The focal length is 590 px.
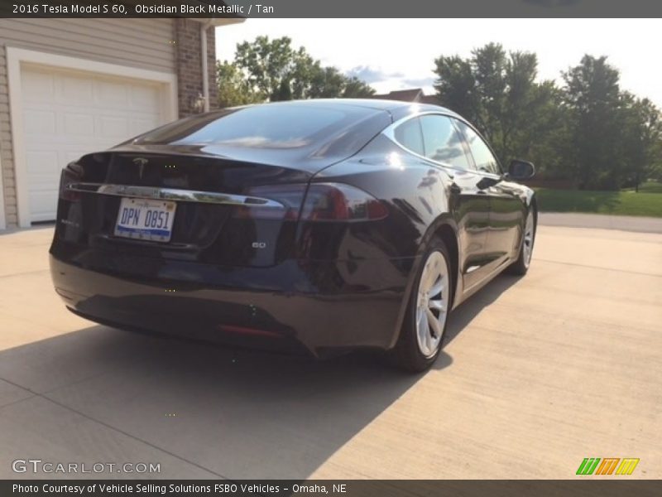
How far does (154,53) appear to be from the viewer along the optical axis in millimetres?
9977

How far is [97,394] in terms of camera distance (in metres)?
2.81

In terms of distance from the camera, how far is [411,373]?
10.3ft

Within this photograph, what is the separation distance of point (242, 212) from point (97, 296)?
0.91 meters

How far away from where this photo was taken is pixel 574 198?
78.8ft

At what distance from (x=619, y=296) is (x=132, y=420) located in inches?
169

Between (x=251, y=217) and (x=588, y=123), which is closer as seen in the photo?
(x=251, y=217)

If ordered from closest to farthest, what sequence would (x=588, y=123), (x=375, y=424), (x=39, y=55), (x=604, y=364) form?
(x=375, y=424) < (x=604, y=364) < (x=39, y=55) < (x=588, y=123)

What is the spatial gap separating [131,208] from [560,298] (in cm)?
373

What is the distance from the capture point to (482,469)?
2.28 m

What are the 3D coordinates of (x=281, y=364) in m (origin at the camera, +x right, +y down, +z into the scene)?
(-0.27, 0.64, 3.25)

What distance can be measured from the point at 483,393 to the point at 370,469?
0.98 metres

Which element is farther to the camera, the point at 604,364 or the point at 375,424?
the point at 604,364

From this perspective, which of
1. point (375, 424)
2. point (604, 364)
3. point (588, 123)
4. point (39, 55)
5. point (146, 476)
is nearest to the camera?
point (146, 476)

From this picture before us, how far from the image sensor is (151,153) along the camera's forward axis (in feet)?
9.06

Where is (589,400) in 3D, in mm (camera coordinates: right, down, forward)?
(1300, 764, 2951)

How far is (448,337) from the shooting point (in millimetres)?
3879

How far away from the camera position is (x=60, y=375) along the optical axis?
9.93 ft

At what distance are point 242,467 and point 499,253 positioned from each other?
9.85ft

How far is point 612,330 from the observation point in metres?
4.13

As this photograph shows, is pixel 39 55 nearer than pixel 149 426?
No

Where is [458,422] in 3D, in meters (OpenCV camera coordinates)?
(0.58, 0.79, 2.66)

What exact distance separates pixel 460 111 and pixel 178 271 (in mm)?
39122
